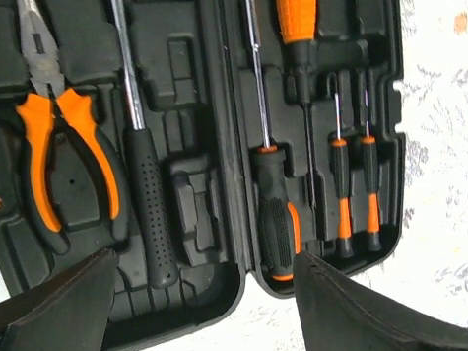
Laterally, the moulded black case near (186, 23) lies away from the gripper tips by 11 mm to the left.
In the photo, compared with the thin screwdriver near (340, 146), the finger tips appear lower.
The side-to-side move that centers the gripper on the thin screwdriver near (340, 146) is 100 mm to the right.
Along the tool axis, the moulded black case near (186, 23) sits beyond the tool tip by 148 mm.
